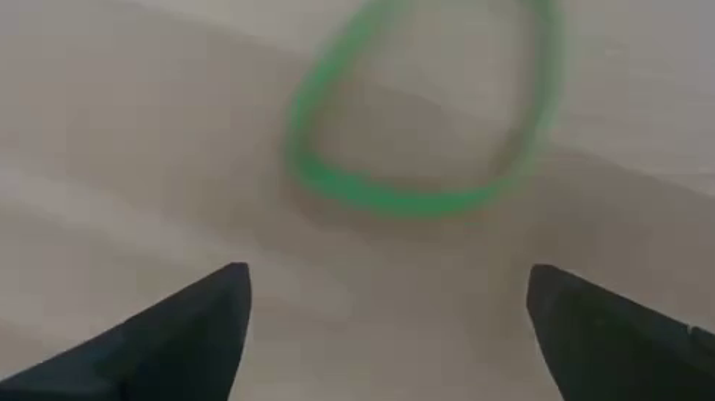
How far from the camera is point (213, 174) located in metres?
0.116

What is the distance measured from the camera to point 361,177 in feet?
0.371

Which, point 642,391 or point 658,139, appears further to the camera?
point 658,139

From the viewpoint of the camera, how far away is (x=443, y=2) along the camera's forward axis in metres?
0.104

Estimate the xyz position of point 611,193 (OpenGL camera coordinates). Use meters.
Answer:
(0.058, 0.001, -0.109)

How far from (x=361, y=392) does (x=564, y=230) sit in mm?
66

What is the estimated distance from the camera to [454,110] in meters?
0.108

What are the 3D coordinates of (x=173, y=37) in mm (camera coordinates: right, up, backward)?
(-43, 38, -110)

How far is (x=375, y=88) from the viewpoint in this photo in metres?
0.109

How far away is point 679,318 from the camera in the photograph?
0.114 meters

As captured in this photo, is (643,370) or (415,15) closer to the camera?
(643,370)

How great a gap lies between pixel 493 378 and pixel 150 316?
3.39 inches

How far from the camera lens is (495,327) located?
0.118m

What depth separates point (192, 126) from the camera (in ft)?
0.374

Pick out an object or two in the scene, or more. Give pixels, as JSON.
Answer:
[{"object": "loose green band", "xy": [428, 85]}]

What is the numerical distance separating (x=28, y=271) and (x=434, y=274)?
10.8 centimetres

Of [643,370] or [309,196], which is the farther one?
[309,196]

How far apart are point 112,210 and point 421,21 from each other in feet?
0.292
